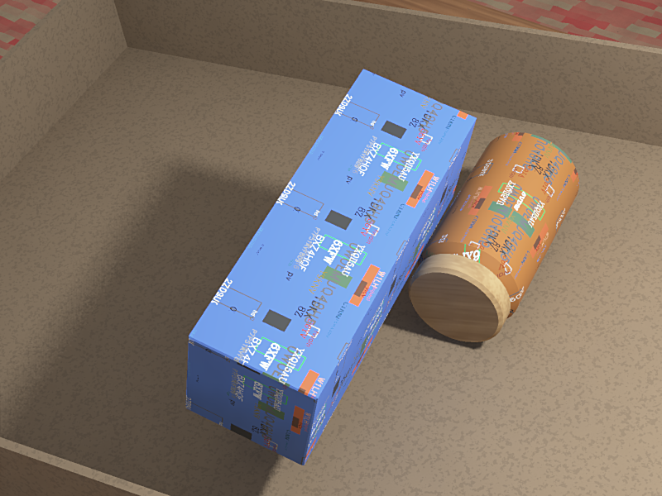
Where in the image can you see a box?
(326, 267)

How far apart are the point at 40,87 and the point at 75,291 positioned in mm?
182

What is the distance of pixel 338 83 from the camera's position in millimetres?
967

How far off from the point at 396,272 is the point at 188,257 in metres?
0.201

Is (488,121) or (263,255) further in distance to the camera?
(488,121)

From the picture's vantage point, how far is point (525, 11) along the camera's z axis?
87.01 inches

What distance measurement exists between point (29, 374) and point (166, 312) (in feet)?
0.290

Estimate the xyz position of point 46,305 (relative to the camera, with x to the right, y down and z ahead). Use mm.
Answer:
(-176, 36, 846)

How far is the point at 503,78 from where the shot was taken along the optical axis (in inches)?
35.20

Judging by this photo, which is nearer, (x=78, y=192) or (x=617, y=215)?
(x=617, y=215)

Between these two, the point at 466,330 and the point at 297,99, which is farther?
the point at 297,99

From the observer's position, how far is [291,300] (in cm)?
65.8

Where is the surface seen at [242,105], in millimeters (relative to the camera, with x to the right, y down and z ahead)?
(-63, -101, 968)

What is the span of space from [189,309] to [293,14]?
23.7 centimetres

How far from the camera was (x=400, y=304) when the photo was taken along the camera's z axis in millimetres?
803

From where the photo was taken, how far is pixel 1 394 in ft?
2.611

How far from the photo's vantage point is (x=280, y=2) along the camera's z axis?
94.0 centimetres

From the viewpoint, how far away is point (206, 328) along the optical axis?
64.4 cm
